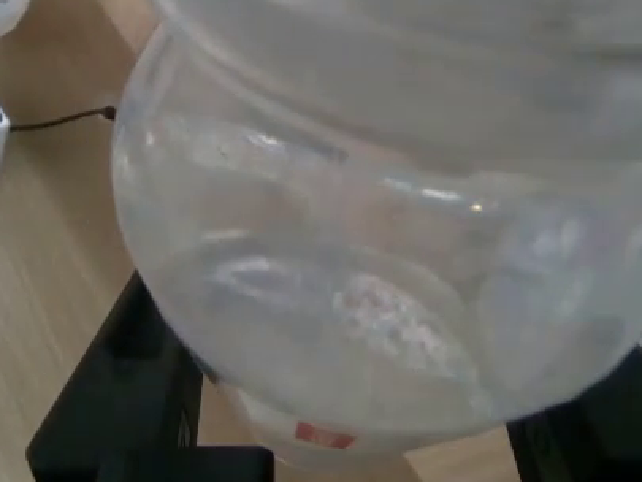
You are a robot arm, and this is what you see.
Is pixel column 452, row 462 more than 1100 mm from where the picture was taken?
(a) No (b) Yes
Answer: a
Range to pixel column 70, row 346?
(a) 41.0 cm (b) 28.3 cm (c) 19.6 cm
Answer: a
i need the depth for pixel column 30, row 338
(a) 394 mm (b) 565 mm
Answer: a
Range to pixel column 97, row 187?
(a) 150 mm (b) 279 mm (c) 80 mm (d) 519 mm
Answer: d
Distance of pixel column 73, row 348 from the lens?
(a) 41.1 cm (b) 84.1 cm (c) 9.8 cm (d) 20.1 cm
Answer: a
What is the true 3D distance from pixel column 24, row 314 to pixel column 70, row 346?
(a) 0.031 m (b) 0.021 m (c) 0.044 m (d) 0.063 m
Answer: c
